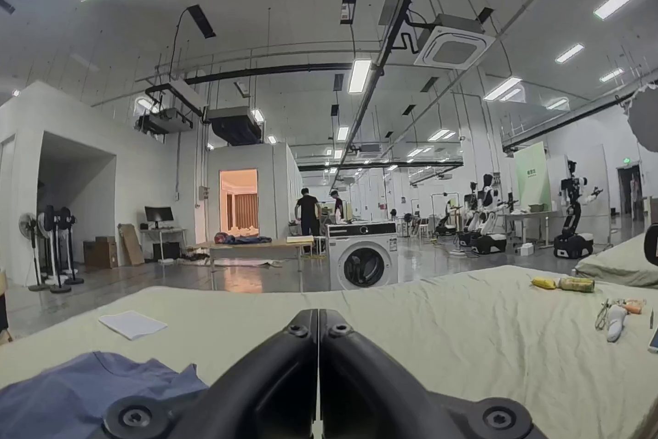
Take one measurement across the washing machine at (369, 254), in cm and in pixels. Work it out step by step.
Real span ≈ 60.9 cm
Edges: (327, 257), (398, 253)
Apparent span = √((398 − 327)² + (257 − 253)²) = 71 px
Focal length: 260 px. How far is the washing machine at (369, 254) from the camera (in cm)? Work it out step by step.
Distance = focal length × real span / apparent span = 260 × 60.9 / 71 = 223.0 cm
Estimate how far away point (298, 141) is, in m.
9.638
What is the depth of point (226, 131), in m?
6.183
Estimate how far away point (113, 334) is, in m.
0.545
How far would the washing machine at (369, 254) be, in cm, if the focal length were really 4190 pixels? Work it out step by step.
Distance = focal length × real span / apparent span = 4190 × 60.9 / 71 = 3594.0 cm
